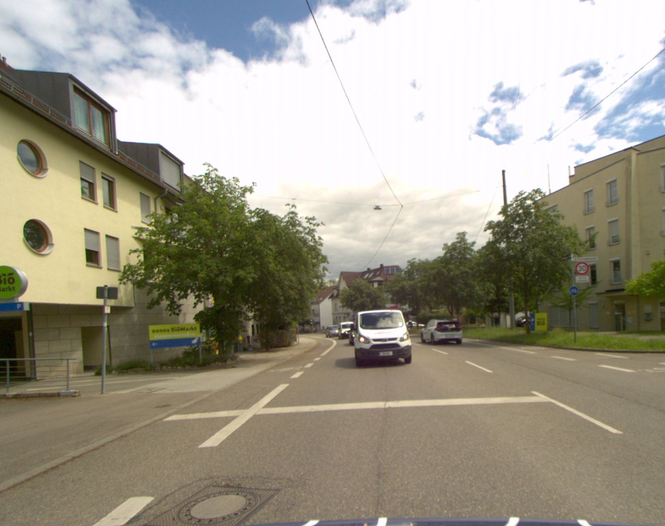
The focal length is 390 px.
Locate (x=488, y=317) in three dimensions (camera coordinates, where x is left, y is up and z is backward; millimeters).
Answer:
(-18999, -6475, -44495)

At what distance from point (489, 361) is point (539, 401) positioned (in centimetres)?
724

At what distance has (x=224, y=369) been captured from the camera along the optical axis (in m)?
18.3

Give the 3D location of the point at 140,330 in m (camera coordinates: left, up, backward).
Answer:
(9.27, -3.45, -20.41)

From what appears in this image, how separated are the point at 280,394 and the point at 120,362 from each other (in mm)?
12926

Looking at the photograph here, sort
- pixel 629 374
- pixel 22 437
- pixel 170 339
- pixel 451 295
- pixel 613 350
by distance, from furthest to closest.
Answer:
1. pixel 451 295
2. pixel 170 339
3. pixel 613 350
4. pixel 629 374
5. pixel 22 437

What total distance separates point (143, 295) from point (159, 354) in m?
3.12

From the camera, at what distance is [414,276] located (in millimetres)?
46640

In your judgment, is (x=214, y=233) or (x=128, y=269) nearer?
(x=214, y=233)

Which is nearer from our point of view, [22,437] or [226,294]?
[22,437]

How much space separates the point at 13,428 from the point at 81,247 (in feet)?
35.8

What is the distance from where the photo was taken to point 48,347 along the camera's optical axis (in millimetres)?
16896

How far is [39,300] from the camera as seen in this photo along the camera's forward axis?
15162 millimetres

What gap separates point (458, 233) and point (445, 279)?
4.41 metres

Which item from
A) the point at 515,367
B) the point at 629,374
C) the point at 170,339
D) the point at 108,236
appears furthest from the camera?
the point at 108,236

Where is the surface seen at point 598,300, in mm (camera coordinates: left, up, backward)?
(-20622, -2753, -27546)

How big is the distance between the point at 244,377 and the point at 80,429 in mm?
6924

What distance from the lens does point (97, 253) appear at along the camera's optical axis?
60.6 ft

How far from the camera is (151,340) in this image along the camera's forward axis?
17631mm

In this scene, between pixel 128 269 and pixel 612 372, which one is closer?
pixel 612 372

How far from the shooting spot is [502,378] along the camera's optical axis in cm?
961

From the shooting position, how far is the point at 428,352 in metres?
17.8

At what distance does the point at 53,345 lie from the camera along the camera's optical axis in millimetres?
17045
